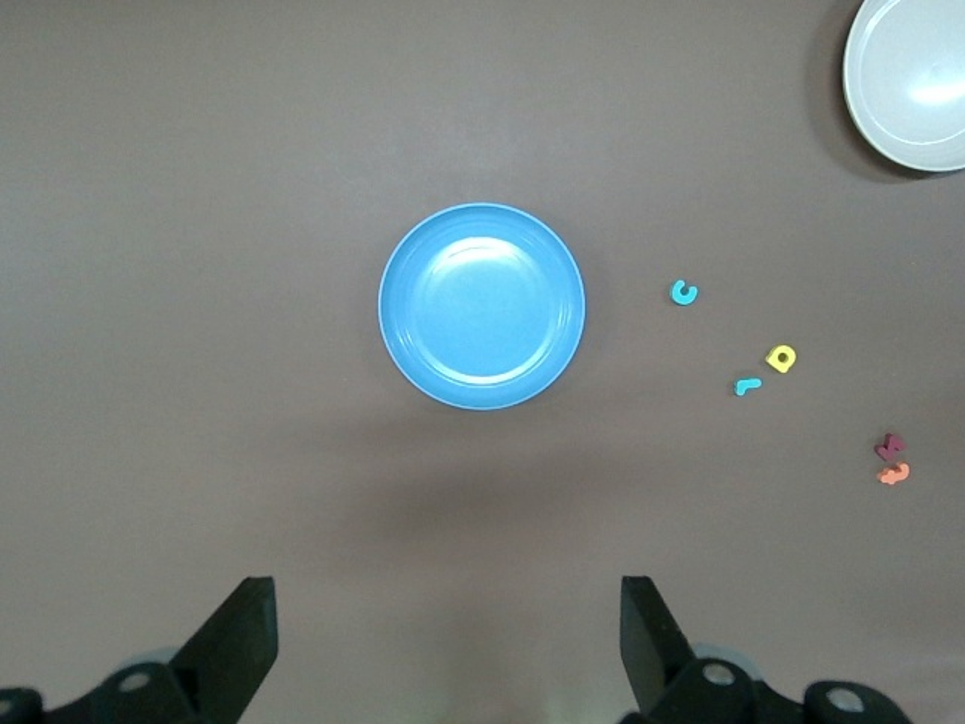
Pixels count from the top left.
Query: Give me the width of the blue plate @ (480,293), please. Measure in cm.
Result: 19.7 cm
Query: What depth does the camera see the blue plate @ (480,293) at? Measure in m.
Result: 0.575 m
